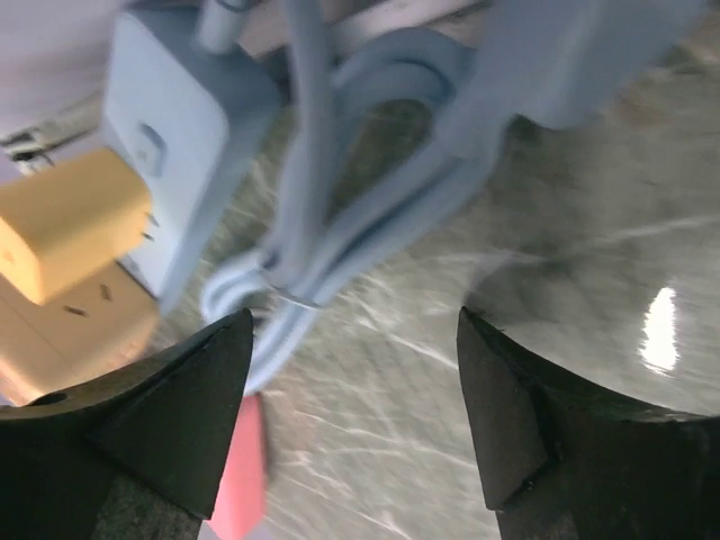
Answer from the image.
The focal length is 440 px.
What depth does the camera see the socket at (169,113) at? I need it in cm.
That's 12.3cm.

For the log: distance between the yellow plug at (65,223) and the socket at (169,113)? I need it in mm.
That's roughly 53mm.

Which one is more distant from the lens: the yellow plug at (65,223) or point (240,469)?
That's point (240,469).

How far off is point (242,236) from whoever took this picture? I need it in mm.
It's roughly 184mm from the lens.

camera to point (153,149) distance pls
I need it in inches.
That's 5.3in.

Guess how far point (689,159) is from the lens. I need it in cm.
Roughly 9.2cm.

